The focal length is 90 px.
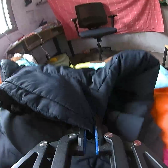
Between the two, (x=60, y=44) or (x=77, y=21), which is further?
(x=60, y=44)

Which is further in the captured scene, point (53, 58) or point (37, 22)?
point (37, 22)

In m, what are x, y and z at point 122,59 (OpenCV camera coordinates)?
(0.067, -0.044, 0.147)

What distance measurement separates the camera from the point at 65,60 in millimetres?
962

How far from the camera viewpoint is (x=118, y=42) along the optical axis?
1461 mm

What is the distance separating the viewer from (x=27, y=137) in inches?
4.48

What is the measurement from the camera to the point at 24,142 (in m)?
0.11

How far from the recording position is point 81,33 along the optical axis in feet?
3.56

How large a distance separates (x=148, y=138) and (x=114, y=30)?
1.15m

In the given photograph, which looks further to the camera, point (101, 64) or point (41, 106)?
point (101, 64)

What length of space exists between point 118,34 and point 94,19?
0.50 meters

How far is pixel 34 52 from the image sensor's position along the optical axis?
113.8 cm

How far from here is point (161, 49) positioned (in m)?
1.19

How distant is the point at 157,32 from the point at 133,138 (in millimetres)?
1830

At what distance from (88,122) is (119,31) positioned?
63.65 inches

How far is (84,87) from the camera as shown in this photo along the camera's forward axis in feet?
0.48

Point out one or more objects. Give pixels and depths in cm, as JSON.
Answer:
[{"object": "jacket", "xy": [55, 85], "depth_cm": 12.3}]

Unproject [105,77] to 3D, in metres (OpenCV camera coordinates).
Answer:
(0.034, -0.010, 0.146)
